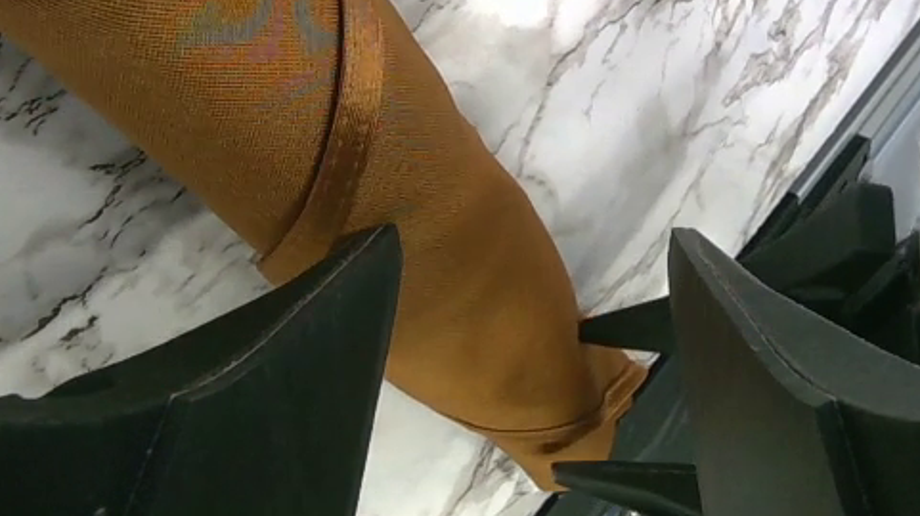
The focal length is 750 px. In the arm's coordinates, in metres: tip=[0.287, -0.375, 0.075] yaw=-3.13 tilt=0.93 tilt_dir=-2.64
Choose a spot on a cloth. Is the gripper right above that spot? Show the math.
Cloth: at (238, 62)
Where the gripper would land: (452, 203)
Offset right in the image: about -0.039 m
Offset up in the image: about 0.045 m
Image right, in the arm's axes = (cos(yaw), sin(yaw)) = (cos(-3.13), sin(-3.13)) = (-1.000, -0.012)
Image up, in the arm's axes = (-sin(yaw), cos(yaw)) = (0.012, -1.000)
Move = offset right * image right + offset up * image up = -0.039 * (-1.000, -0.012) + 0.045 * (0.012, -1.000) = (0.040, -0.045) m
Target = tip + move = (0.287, -0.375) + (0.040, -0.045) = (0.327, -0.420) m
Length of the move = sqrt(0.040^2 + (-0.045)^2) = 0.060 m
Lined up (within 0.02 m)? 0.060 >= 0.02, so no
